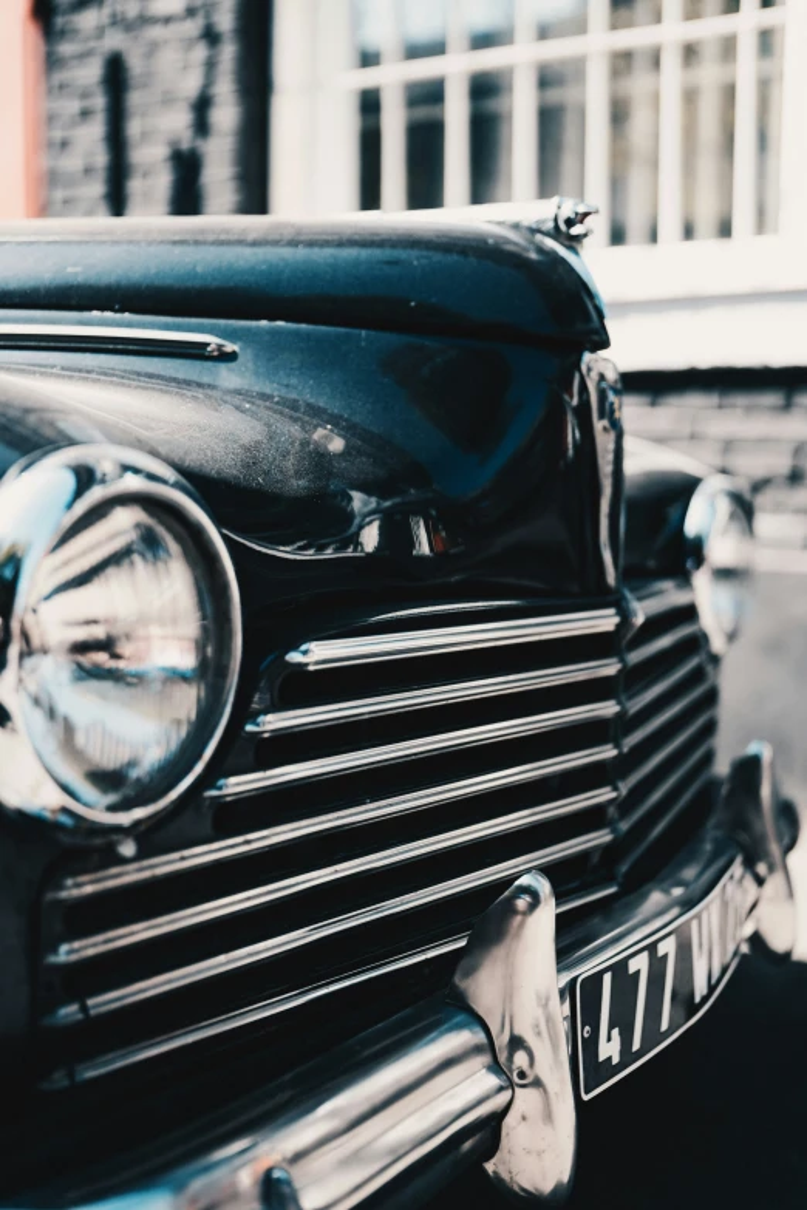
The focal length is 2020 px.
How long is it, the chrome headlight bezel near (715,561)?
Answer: 0.18 m
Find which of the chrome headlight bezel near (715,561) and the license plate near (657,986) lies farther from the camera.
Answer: the chrome headlight bezel
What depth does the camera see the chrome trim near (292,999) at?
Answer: 1.34 m
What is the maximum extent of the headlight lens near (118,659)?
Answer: 0.18 m
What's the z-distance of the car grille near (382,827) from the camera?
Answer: 1.42 m
